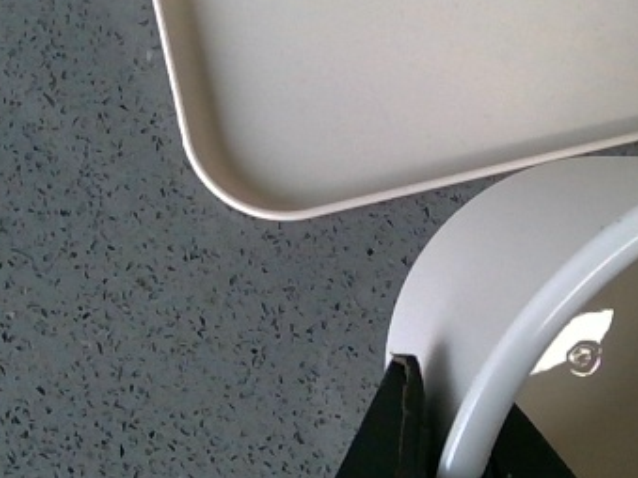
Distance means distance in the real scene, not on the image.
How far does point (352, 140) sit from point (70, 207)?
9.7 centimetres

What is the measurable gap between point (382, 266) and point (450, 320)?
150 mm

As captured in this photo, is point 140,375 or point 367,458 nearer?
point 367,458

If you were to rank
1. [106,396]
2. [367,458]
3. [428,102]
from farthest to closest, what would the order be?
1. [428,102]
2. [106,396]
3. [367,458]

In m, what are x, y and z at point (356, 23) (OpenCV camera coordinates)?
(0.014, -0.078, 0.270)

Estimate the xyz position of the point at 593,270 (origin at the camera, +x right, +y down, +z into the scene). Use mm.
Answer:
(26, 3, 69)

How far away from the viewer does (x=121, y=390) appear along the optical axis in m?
0.240

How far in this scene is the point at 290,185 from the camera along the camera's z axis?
0.838 ft

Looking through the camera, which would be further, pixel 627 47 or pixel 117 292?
pixel 627 47

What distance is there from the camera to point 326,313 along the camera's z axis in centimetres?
25.0

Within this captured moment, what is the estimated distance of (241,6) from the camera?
269 millimetres

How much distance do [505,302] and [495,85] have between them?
202mm

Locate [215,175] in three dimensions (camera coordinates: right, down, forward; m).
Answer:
(-0.033, -0.021, 0.246)

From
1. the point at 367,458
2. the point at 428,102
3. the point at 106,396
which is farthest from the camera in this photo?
the point at 428,102

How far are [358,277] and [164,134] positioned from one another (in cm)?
8.2

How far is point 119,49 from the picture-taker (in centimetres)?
26.3

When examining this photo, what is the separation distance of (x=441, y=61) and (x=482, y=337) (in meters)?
0.204

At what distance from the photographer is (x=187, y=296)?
9.72 inches

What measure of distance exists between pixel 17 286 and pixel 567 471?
0.209 m

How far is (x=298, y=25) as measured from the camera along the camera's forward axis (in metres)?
0.269

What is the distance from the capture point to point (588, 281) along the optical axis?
69 millimetres

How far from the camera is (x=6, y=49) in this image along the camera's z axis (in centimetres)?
26.1

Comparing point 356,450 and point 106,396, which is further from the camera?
point 106,396
